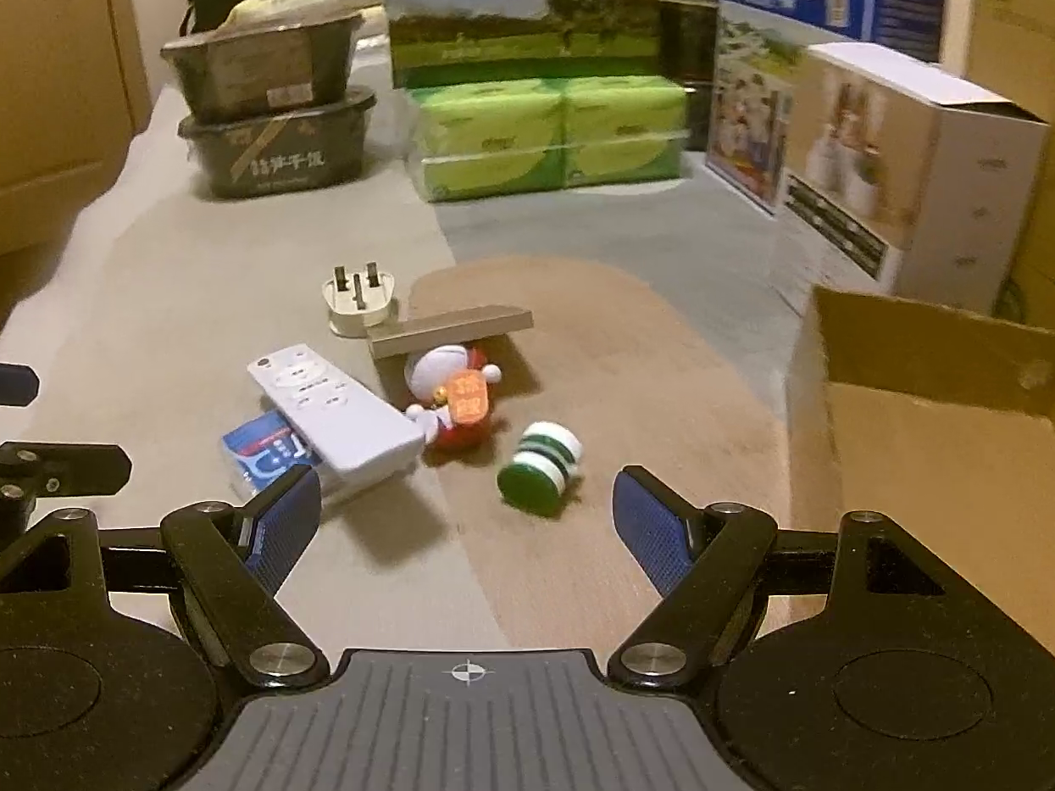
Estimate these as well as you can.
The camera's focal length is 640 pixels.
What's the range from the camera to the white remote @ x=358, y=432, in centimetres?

24.8 cm

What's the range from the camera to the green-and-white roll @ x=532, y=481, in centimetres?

27.5 cm

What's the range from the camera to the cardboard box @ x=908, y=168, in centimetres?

27.3 cm

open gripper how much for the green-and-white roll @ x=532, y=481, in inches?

1.1 in

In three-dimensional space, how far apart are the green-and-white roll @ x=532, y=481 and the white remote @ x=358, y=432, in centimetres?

8.2 cm

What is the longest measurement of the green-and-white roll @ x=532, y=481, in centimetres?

4.2 cm

